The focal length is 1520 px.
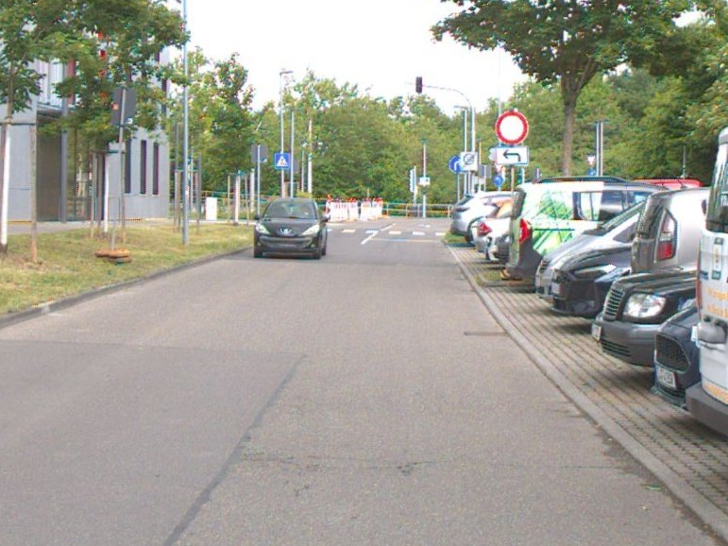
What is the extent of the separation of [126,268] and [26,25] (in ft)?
18.9

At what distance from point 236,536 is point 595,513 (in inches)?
76.2

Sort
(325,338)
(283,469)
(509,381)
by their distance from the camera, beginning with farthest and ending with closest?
1. (325,338)
2. (509,381)
3. (283,469)

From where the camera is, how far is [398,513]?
7.70 metres

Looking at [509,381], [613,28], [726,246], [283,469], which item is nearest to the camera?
[726,246]

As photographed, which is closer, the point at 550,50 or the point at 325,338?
the point at 325,338

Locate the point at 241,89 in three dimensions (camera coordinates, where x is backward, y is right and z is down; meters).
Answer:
(-57.71, -4.66, -6.64)

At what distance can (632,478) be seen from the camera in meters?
8.95

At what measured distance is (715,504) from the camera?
26.6ft

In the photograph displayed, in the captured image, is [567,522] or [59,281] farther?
[59,281]

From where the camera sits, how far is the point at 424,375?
13870mm

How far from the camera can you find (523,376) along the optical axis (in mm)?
13980

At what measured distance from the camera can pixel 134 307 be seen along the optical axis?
20.6 metres

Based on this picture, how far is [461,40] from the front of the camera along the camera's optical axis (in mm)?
28550

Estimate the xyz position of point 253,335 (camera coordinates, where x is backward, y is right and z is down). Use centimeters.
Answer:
(-1691, -122, 66)

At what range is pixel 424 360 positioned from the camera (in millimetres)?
15016

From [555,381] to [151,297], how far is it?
392 inches

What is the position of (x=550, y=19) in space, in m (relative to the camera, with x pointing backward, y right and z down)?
(-27.27, 3.36, -4.34)

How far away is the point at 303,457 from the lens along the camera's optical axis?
9241mm

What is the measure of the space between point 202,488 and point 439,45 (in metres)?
21.3

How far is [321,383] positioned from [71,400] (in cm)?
257

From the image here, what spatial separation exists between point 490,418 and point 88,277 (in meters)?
13.0

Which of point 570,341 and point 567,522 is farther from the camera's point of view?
point 570,341
